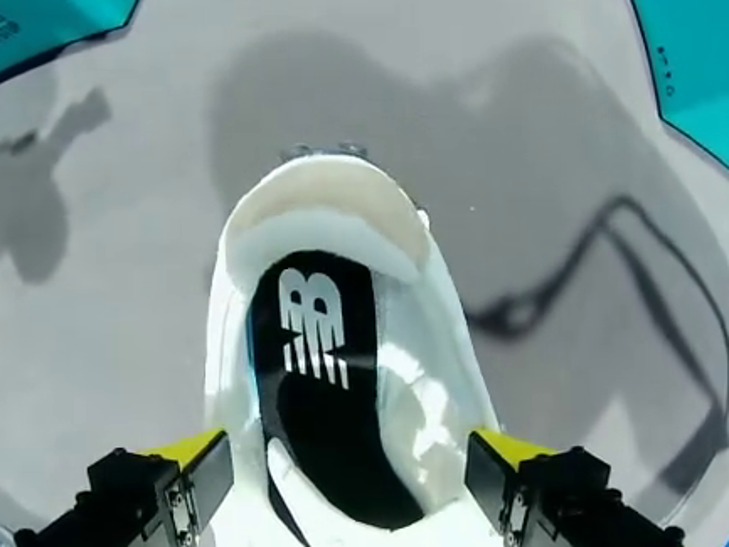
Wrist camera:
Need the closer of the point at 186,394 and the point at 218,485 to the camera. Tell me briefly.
The point at 218,485 is nearer the lens.
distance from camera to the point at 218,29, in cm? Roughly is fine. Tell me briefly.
Roughly 18 centimetres.
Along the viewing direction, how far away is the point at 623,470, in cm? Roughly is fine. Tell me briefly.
21 centimetres.
